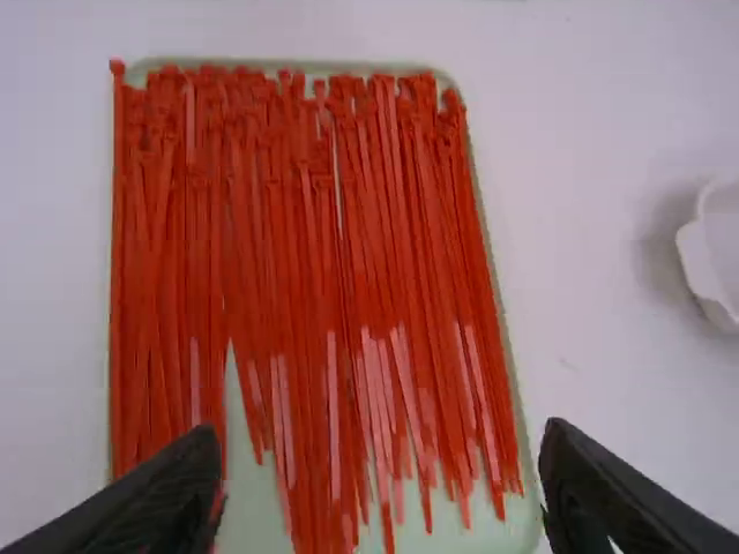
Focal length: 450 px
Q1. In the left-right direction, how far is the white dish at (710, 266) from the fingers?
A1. Right: 24.9 centimeters.

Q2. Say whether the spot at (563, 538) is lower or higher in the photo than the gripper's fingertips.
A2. Lower.

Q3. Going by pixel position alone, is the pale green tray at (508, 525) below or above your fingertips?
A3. Below.

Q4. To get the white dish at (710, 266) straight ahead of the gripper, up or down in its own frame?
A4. Down.

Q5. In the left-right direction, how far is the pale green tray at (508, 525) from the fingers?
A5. Right: 8.6 centimeters.

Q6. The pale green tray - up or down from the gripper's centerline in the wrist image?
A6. Down.

